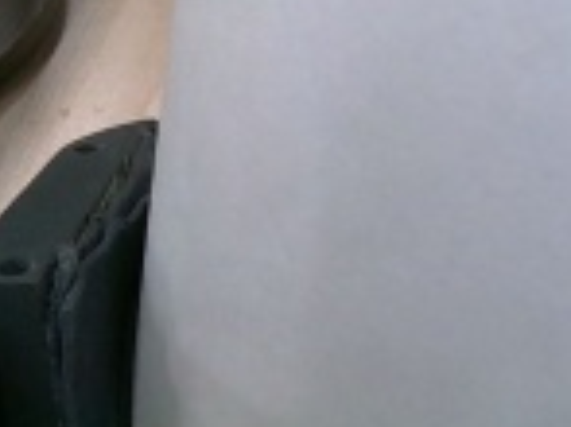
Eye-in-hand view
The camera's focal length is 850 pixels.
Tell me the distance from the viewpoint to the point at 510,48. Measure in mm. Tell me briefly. Looks like 53 millimeters.
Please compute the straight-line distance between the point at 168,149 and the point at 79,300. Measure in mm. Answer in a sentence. I'd say 15 millimeters.
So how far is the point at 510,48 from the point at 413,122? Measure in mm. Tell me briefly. 8 millimeters or so.
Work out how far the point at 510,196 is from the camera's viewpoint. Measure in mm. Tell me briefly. 56 millimeters or so.
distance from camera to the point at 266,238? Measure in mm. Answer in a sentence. It's about 65 millimeters away.
